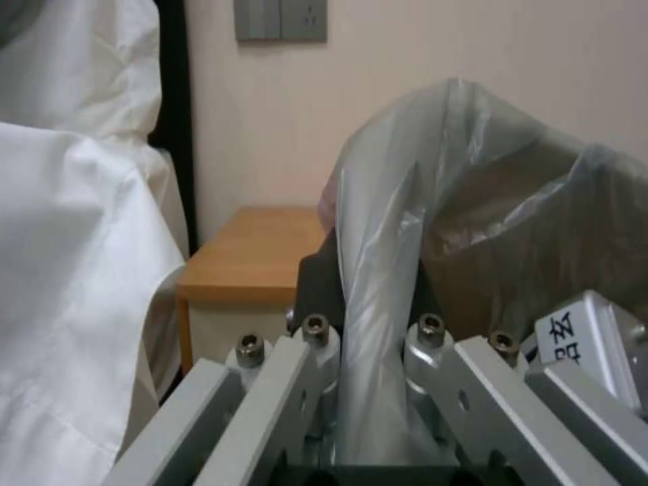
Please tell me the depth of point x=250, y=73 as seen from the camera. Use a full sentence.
The camera sees point x=250, y=73 at a depth of 614mm.
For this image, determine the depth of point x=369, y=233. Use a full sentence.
From the lens, point x=369, y=233 is about 107mm away.
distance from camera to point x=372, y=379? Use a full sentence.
The range from the camera to point x=372, y=379 is 94mm.
